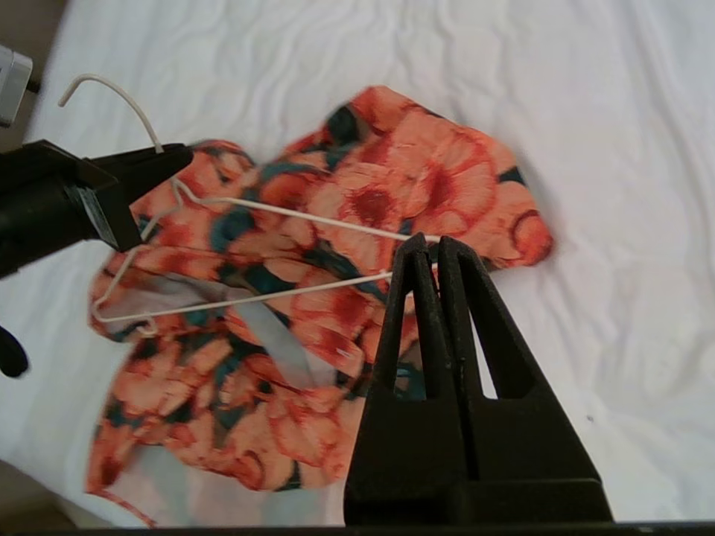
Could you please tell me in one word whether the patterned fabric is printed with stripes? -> Floral
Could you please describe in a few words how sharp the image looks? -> Somewhat soft and slightly blurry.
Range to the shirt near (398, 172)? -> approx. 0.426 m
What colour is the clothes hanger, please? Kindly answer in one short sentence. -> The hanger is white or cream.
